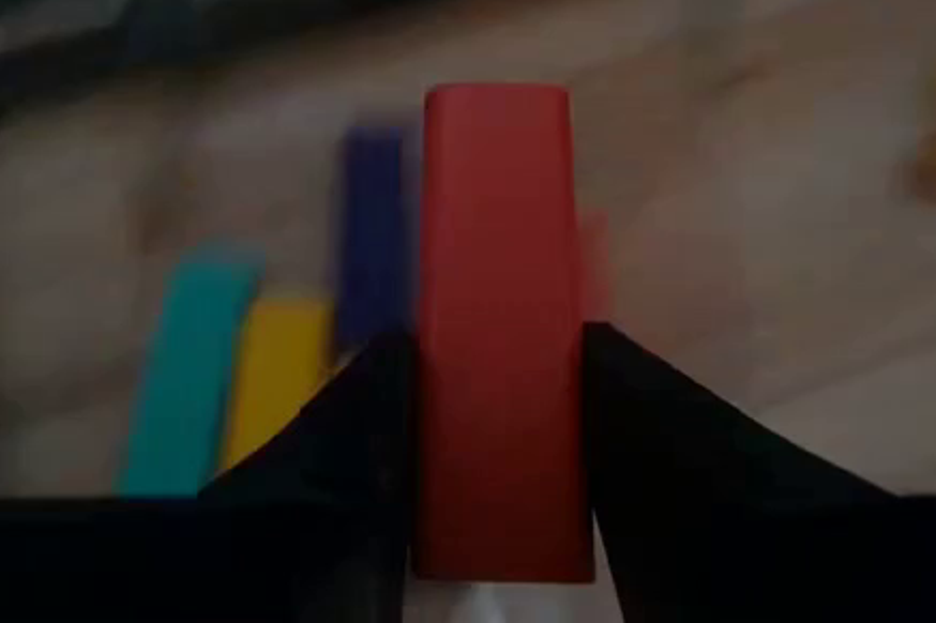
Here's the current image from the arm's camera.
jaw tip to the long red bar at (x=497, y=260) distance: 0.018 m
